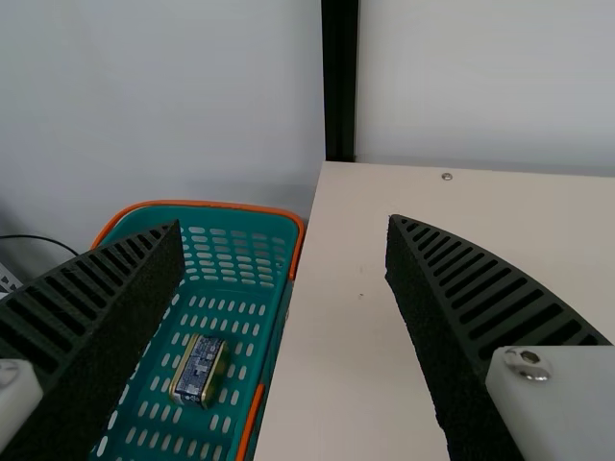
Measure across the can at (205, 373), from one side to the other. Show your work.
Actual size ~ 6.9 cm
Edges: (181, 362), (222, 381)
Apparent size = sqrt((222 - 181)**2 + (381 - 362)**2) = 45 px
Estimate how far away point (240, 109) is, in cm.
58.0
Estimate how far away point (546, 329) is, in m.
0.079
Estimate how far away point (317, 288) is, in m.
0.401
